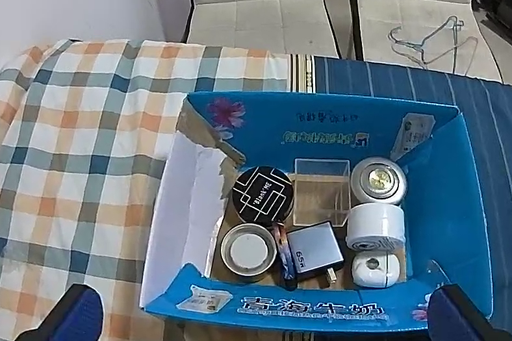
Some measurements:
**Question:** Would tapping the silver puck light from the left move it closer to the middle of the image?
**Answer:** No.

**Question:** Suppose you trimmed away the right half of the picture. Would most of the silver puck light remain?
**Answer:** No.

